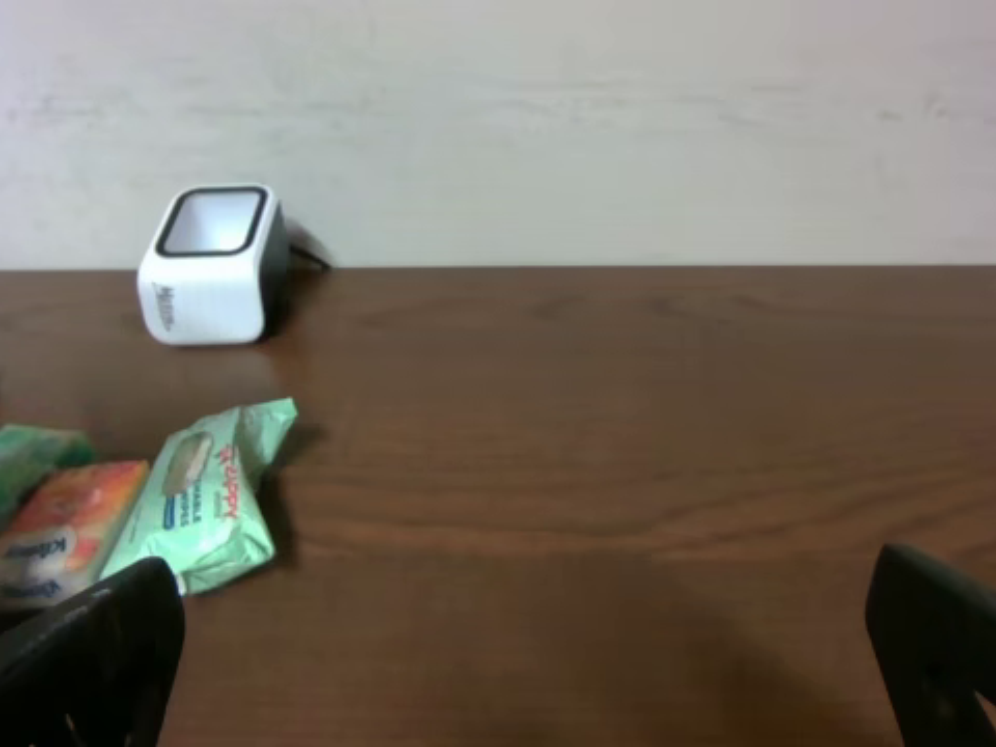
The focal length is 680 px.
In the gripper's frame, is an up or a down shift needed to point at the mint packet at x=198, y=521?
For pointing at the mint packet at x=198, y=521, the required vertical shift in gripper coordinates is down.
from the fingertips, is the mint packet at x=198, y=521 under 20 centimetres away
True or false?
false
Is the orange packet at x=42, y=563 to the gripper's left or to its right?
It's left for the orange packet at x=42, y=563.
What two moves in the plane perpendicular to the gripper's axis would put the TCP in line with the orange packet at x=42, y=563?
Shift 20.1 centimetres to the left and 12.2 centimetres down.
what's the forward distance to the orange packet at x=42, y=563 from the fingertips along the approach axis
15.1 centimetres ahead.
